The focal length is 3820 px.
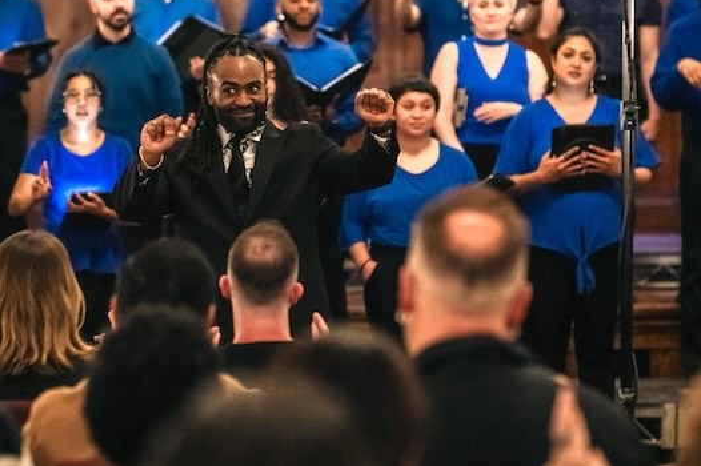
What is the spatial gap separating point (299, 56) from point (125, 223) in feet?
3.17

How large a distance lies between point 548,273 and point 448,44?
1.76 meters

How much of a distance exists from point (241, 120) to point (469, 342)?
480 centimetres

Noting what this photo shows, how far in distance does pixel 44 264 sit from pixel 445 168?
186 inches

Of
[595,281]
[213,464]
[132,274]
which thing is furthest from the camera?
[595,281]

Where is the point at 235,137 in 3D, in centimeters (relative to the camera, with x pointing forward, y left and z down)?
(971, 29, -24)

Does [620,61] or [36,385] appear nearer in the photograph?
[36,385]

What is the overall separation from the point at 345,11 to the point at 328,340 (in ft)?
32.7

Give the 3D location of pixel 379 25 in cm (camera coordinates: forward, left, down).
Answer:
(1782, -13, -97)

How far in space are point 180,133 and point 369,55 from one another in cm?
378

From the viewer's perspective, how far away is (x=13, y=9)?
46.2ft

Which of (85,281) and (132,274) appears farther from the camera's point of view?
(85,281)

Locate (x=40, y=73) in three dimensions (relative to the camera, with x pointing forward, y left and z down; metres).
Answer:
(14.02, 1.14, -0.59)

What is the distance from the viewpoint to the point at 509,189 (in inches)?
460

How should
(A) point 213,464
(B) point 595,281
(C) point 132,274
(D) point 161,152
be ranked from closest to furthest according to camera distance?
1. (A) point 213,464
2. (C) point 132,274
3. (D) point 161,152
4. (B) point 595,281

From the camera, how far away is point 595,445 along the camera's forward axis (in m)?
4.93

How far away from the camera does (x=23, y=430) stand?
6601 mm

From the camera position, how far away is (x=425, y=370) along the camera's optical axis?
4860 mm

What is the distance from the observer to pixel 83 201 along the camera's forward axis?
1208 cm

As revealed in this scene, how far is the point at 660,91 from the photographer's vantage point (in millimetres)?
12608

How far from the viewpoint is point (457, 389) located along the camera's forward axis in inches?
189

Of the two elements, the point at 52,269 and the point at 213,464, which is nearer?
the point at 213,464

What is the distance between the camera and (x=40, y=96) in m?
17.7
